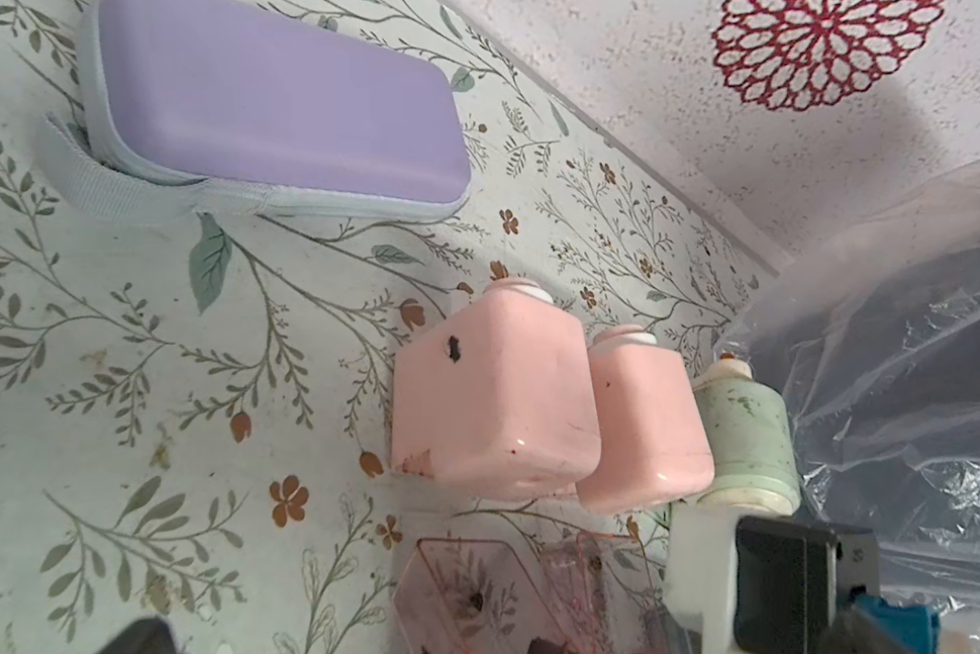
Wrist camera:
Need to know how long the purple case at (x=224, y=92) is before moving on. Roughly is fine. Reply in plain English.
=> Around 159 mm, longest side.
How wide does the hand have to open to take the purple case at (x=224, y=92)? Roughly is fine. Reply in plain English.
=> Around 72 mm, I'd say.
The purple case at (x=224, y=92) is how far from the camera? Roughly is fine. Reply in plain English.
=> Close to 241 mm.
